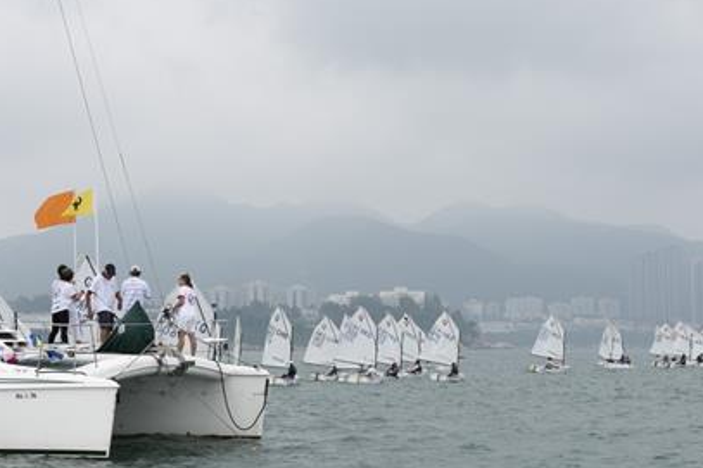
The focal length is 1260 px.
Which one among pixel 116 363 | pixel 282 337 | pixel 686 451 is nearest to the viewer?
pixel 116 363

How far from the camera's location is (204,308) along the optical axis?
30328 millimetres

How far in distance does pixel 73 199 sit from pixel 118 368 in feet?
15.7

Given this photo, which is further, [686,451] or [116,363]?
[686,451]

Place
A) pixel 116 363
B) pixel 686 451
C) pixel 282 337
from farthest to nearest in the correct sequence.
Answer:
pixel 282 337 → pixel 686 451 → pixel 116 363

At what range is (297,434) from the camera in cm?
3231

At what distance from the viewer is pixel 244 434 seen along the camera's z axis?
26.6m

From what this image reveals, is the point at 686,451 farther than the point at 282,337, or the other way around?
the point at 282,337

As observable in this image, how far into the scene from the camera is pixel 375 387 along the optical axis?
2741 inches

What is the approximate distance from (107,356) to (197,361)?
68.5 inches

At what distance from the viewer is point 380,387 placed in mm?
69506

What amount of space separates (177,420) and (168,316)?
8.15 ft

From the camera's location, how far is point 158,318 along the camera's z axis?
84.5ft

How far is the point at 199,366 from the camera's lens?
24.3 m

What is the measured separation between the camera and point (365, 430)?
34.7 meters

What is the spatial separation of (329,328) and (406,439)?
4785 cm

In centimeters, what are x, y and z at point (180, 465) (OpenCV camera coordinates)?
(-305, 413, 2262)

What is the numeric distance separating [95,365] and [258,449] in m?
4.70

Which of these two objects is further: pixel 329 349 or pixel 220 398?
pixel 329 349

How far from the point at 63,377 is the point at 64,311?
4681 mm

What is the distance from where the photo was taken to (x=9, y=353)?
2310 cm

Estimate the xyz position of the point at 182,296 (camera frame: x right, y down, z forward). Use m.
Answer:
(-3.45, 1.27, 25.72)

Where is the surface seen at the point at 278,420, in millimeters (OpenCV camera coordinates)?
(-2232, 5731, 38923)
